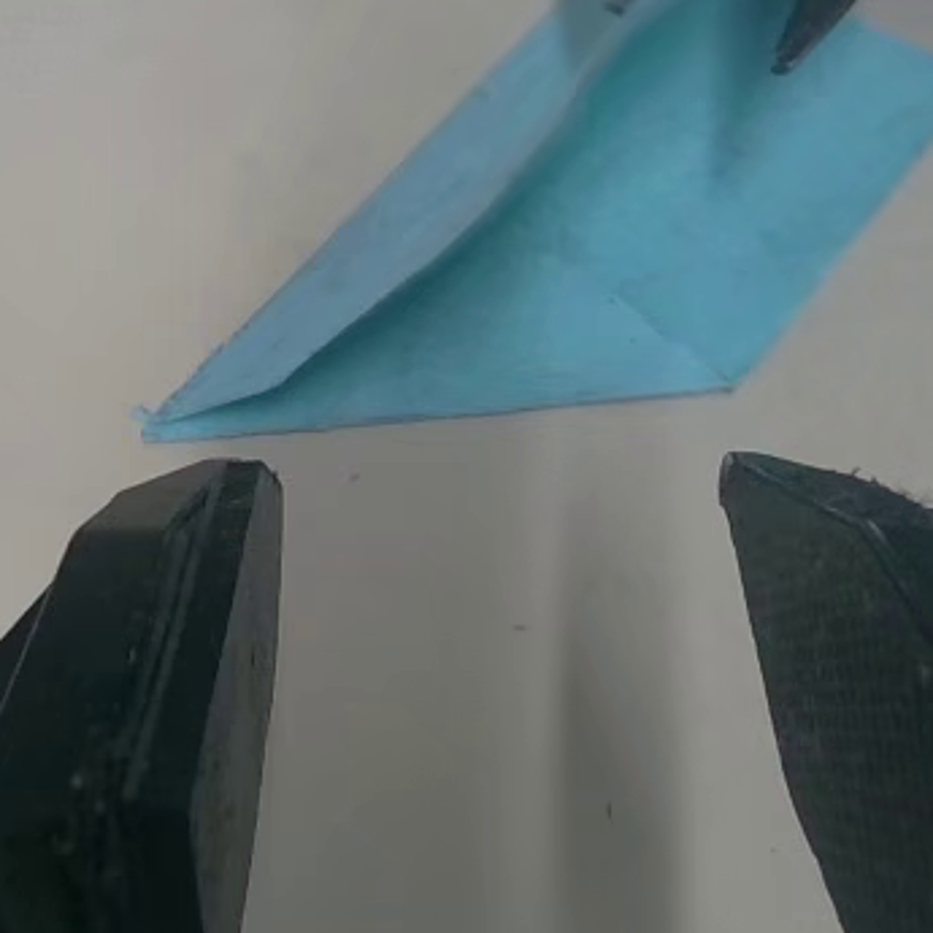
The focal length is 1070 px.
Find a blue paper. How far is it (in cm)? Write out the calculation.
Pixel: (623, 217)
Edges: (483, 85), (757, 358)
Span in pixels = √((757 − 483)² + (358 − 85)²) = 387 px
Actual span ≈ 7.0 cm
Depth = focal length × actual span ÷ span in pixels = 1070 × 7.0 ÷ 387 = 19.4 cm
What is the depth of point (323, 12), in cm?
21.0
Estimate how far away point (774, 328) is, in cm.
17.2
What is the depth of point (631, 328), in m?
0.174
